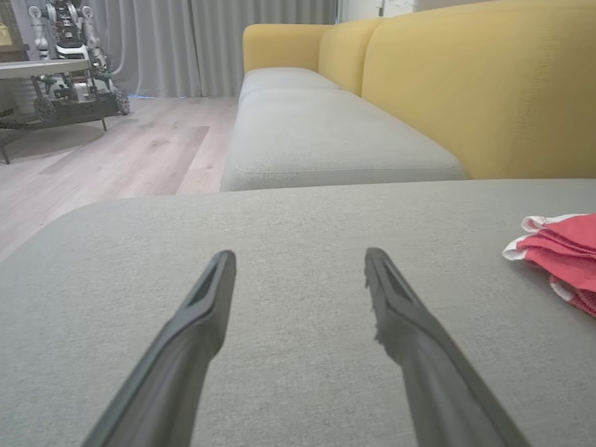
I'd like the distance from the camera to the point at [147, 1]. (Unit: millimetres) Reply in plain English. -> The photo places the point at [147, 1] at a depth of 3214 mm.
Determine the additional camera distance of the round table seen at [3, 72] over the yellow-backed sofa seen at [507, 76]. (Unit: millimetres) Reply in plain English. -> From the viewpoint, the round table seen at [3, 72] is farther than the yellow-backed sofa seen at [507, 76] by approximately 958 mm.
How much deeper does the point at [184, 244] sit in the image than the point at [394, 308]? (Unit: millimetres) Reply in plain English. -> The range offset of the point at [184, 244] beyond the point at [394, 308] is 291 mm.
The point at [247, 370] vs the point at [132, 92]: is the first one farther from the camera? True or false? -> false
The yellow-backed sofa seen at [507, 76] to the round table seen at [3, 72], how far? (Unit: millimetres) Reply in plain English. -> The distance of the yellow-backed sofa seen at [507, 76] from the round table seen at [3, 72] is about 2272 mm.
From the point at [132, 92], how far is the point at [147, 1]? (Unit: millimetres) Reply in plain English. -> As the crow flies, the point at [132, 92] to the point at [147, 1] is 973 mm.
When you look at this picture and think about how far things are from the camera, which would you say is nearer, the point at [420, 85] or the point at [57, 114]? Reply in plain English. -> In the comparison between the point at [420, 85] and the point at [57, 114], the closer to the camera is the point at [420, 85].
